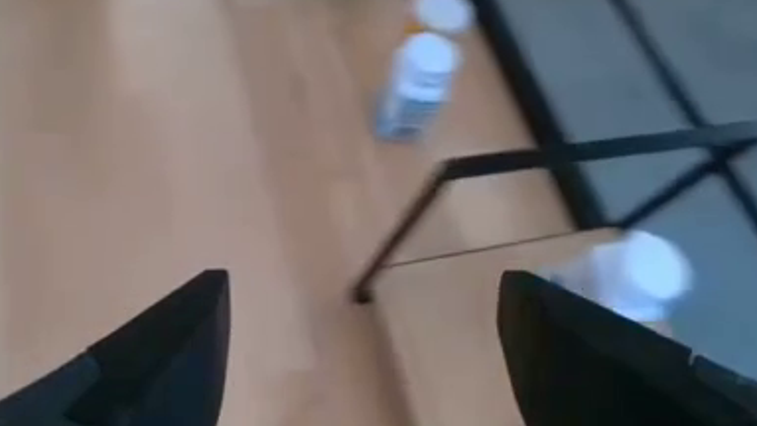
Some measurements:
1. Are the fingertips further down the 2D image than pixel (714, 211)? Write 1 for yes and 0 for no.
1
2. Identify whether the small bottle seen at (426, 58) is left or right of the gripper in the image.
right
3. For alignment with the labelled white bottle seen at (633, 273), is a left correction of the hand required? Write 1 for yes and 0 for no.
0
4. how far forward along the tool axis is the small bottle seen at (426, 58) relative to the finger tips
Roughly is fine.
roughly 376 millimeters
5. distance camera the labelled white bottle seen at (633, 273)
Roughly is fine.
roughly 354 millimeters
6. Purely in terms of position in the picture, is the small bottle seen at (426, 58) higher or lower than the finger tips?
higher
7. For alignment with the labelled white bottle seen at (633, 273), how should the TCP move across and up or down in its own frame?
right: 178 millimeters, down: 107 millimeters
